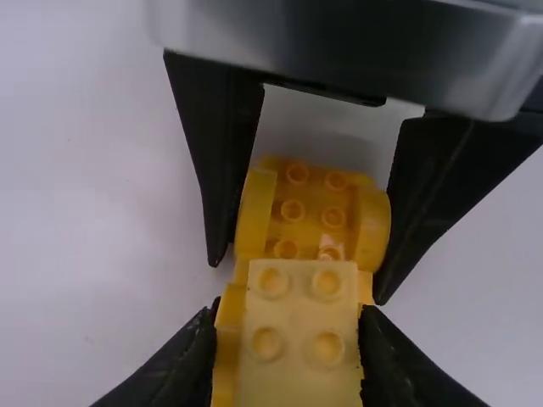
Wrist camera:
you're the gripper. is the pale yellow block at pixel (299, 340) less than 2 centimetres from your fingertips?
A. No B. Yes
B. Yes
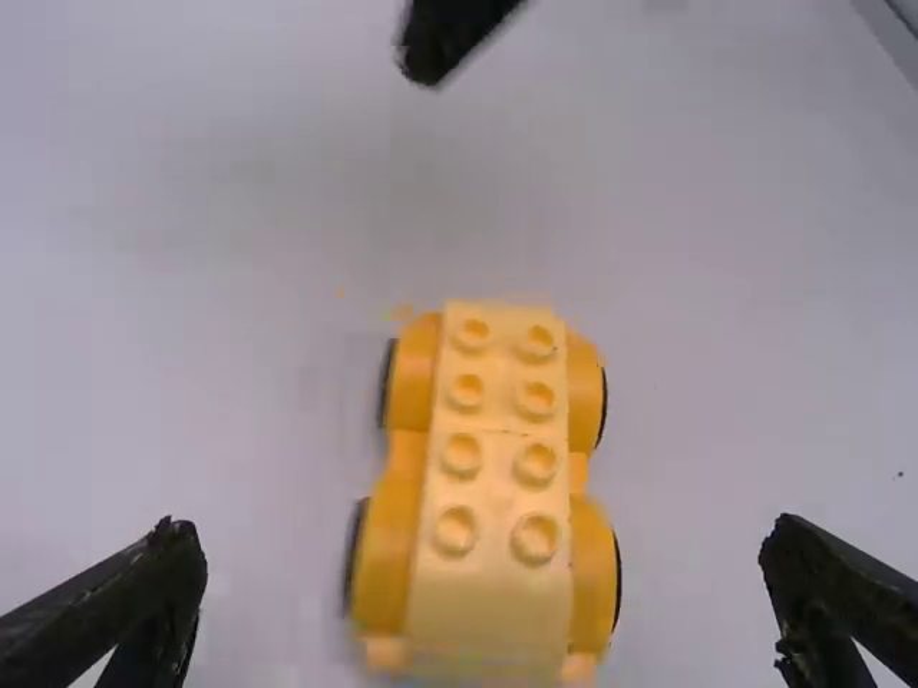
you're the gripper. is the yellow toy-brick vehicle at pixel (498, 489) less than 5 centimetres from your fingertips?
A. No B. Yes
B. Yes
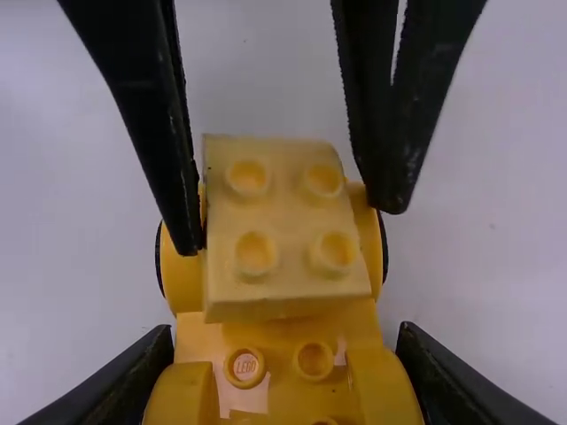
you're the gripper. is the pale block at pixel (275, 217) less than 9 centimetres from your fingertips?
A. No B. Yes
B. Yes
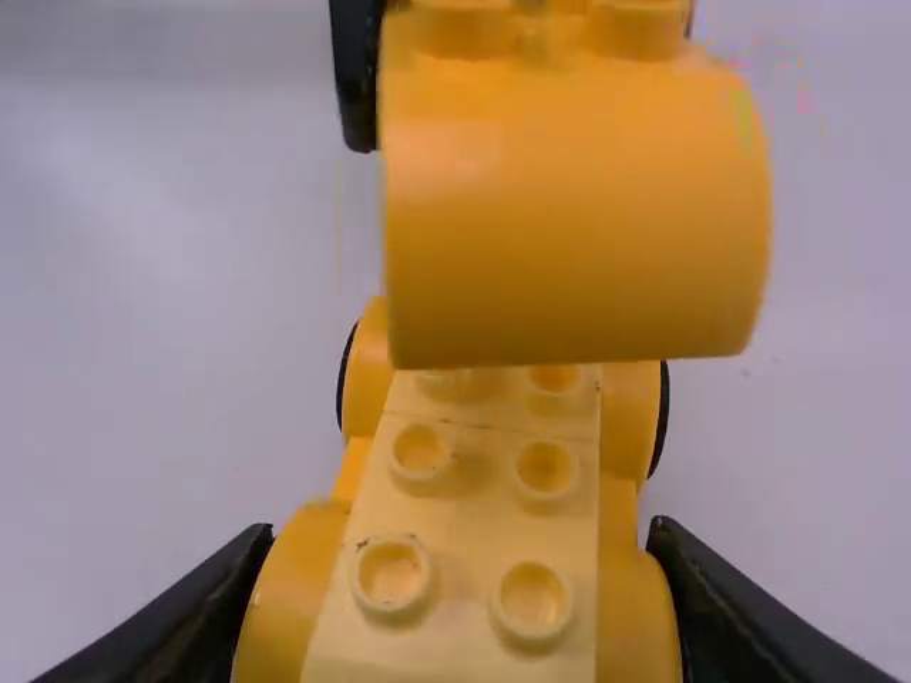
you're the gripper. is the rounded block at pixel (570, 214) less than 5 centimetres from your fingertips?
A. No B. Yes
A. No
